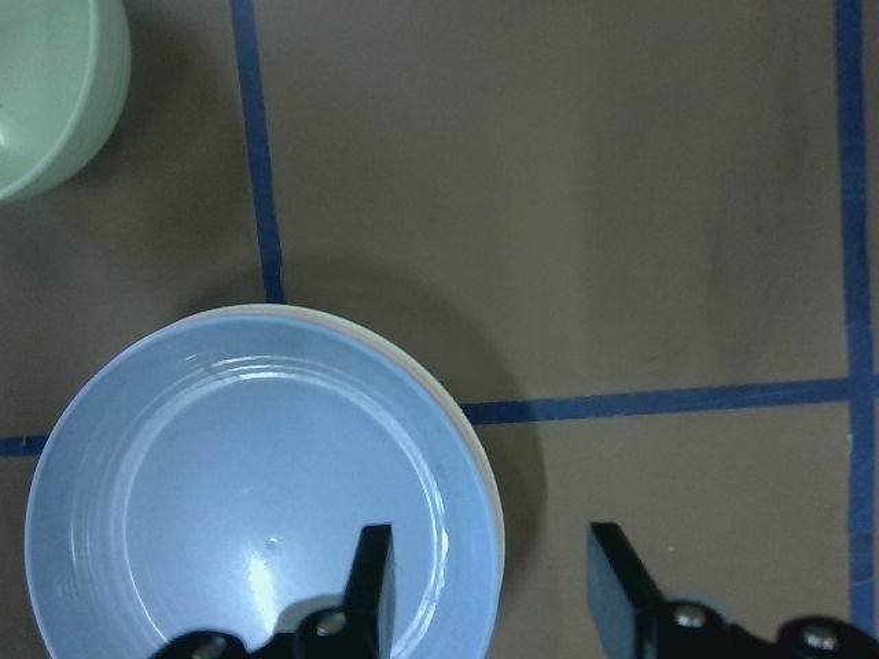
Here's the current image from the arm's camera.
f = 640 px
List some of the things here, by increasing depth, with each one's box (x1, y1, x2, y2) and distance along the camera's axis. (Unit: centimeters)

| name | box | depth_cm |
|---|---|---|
| light green bowl | [0, 0, 130, 203] | 30.2 |
| light blue plate | [26, 305, 504, 659] | 31.1 |

